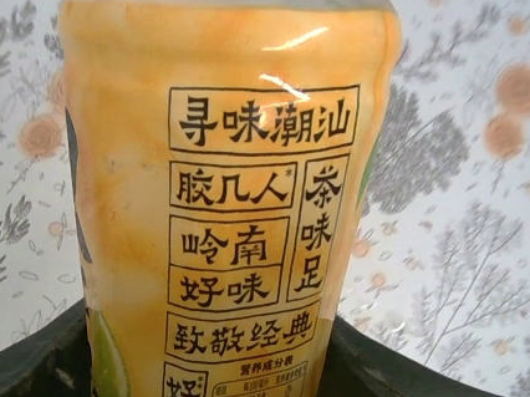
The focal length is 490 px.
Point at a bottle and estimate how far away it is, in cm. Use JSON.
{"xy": [230, 64], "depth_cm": 6.6}
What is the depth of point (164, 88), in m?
0.068
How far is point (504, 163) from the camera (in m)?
0.353
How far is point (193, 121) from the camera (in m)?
0.068
